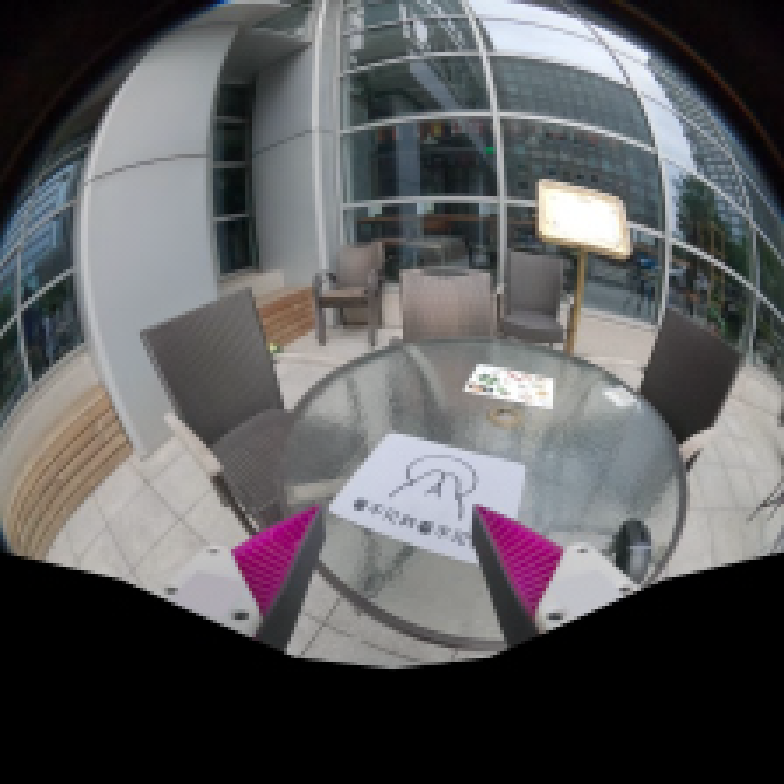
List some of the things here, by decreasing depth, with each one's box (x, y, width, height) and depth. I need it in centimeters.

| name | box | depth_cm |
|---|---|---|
| gray wicker chair | [312, 242, 73, 104] | 317.5 |
| wooden bench | [256, 287, 59, 59] | 308.9 |
| gray wicker chair | [500, 252, 64, 94] | 241.2 |
| gray wicker chair | [399, 270, 95, 73] | 158.4 |
| gray wicker chair | [140, 290, 154, 246] | 108.5 |
| gold sign stand | [536, 178, 94, 176] | 93.7 |
| small white card | [466, 364, 87, 46] | 73.8 |
| small white card | [606, 385, 31, 25] | 63.9 |
| brown ring | [486, 406, 36, 24] | 60.9 |
| small white card | [329, 434, 196, 130] | 45.7 |

